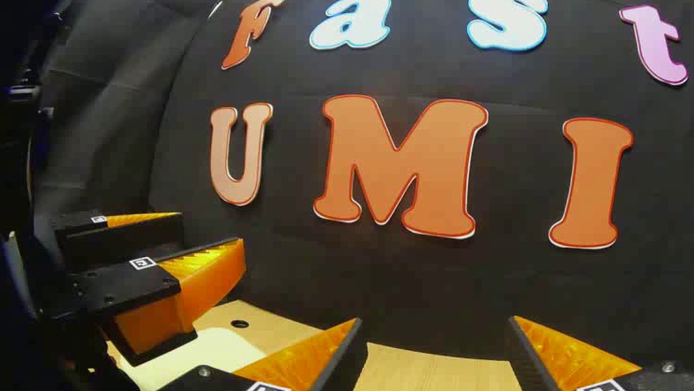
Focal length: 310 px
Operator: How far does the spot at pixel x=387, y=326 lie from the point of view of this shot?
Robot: 660 mm.
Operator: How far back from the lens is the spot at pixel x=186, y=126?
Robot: 912 mm.
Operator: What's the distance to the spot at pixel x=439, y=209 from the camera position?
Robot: 558 mm.
